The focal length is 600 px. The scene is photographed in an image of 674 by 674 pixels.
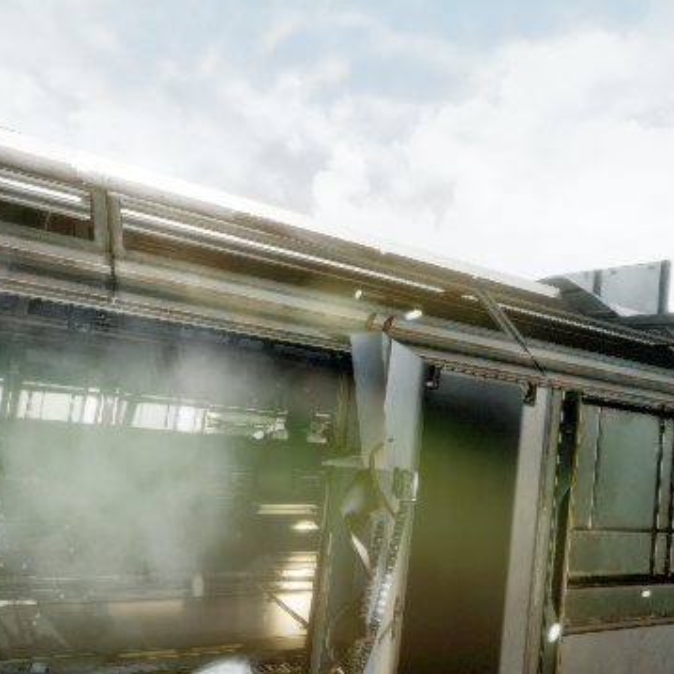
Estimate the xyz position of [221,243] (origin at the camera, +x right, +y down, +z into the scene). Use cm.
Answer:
(-103, -81, 518)

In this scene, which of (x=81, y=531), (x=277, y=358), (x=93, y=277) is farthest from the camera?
(x=277, y=358)

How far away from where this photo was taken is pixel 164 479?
37.6 ft

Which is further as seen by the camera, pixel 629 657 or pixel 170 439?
pixel 170 439

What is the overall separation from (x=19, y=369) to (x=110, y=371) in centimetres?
154

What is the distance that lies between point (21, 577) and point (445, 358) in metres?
6.46

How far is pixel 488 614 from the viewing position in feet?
14.9

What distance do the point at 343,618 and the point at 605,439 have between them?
2.85 meters

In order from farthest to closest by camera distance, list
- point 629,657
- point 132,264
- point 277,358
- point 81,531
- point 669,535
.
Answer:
1. point 277,358
2. point 81,531
3. point 669,535
4. point 629,657
5. point 132,264

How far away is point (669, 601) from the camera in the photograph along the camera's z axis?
550 centimetres

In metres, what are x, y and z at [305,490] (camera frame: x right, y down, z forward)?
(-0.72, 3.27, 12.75)

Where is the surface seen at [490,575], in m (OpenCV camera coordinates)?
(1.10, 1.76, 4.55)

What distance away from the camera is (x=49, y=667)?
5312mm

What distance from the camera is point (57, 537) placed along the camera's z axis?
8.57 metres

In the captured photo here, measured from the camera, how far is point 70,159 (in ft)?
18.9

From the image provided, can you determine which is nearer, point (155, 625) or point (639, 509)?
point (639, 509)

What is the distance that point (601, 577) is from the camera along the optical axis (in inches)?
197

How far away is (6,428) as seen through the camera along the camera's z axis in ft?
32.6

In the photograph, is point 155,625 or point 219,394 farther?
point 219,394

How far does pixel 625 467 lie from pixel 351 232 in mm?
4014

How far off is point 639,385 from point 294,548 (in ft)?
21.9

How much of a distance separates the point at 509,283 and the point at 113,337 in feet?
20.9

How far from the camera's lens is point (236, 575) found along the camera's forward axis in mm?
9016
